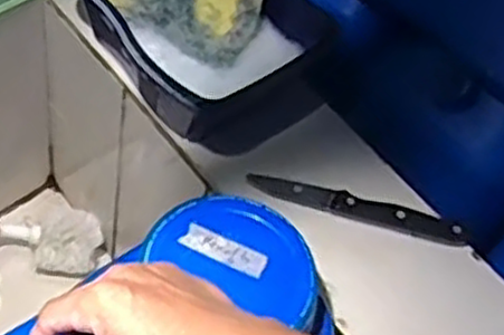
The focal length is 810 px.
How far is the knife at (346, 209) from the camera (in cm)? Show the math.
Edge pixels: (246, 178), (469, 238)
Physical span across the view ≈ 18.3 cm
Apparent span = √((469 − 246)² + (238 − 178)²) = 231 px
Distance = focal length × physical span / apparent span = 810 × 18.3 / 231 = 64.2 cm
